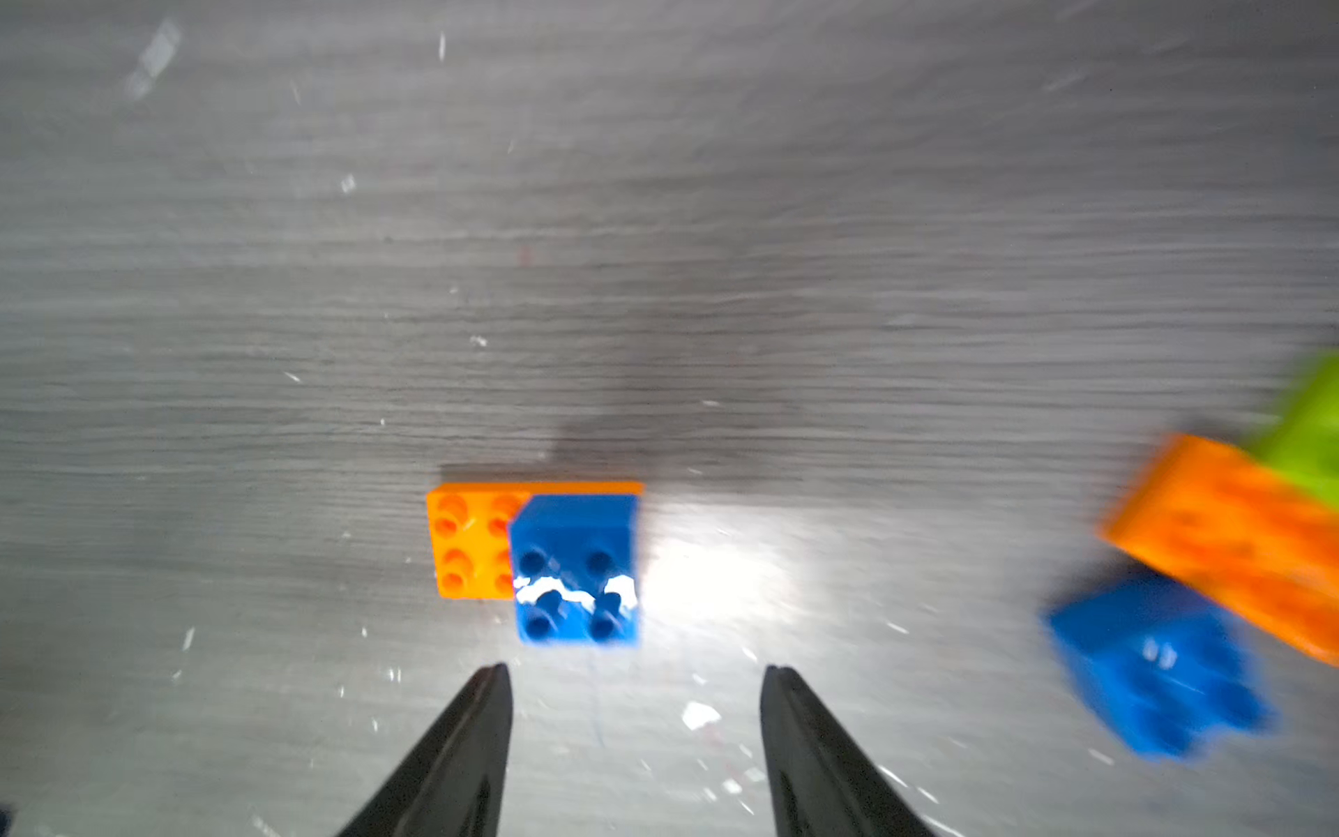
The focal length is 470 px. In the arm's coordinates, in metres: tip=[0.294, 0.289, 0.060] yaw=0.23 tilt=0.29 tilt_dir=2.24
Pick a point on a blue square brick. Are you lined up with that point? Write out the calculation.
Blue square brick: at (577, 572)
Going straight down, the gripper lands at: (677, 565)
Error right in the image: about -0.022 m
Error up in the image: about 0.012 m
Image right, in the arm's axes = (cos(yaw), sin(yaw)) = (cos(0.23), sin(0.23)) = (0.974, 0.228)
Image up, in the arm's axes = (-sin(yaw), cos(yaw)) = (-0.228, 0.974)
Move = error right * image right + error up * image up = -0.022 * (0.974, 0.228) + 0.012 * (-0.228, 0.974) = (-0.024, 0.007) m
Goal = tip + move = (0.294, 0.289) + (-0.024, 0.007) = (0.270, 0.296) m
Distance to move = sqrt((-0.024)^2 + 0.007^2) = 0.025 m
Lined up (within 0.02 m)? 0.025 >= 0.02, so no
